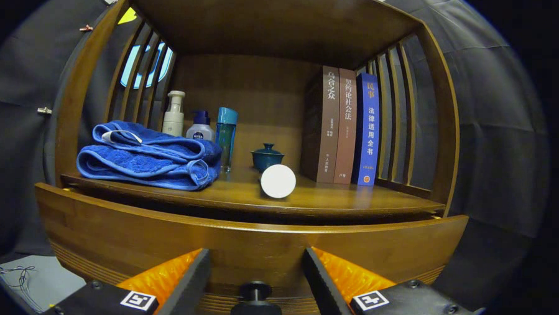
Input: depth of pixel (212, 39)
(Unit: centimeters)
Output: Somewhere near 41.6 centimeters.
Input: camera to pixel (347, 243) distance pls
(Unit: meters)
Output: 0.137 meters, roughly.
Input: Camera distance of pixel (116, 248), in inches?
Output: 4.4 inches or so.
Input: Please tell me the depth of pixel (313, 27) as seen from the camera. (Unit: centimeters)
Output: That's 35.0 centimeters.
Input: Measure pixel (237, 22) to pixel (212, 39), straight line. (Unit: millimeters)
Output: I'd say 107 millimeters.
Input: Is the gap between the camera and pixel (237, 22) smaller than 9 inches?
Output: No
